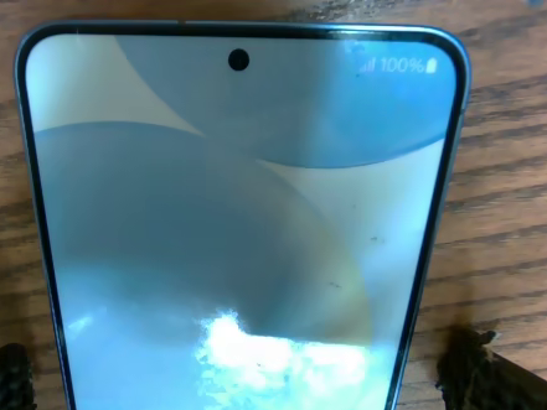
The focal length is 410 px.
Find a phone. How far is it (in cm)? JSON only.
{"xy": [241, 144], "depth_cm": 7.0}
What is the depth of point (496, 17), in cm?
7.0
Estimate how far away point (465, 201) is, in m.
0.08
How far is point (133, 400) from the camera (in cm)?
9.3
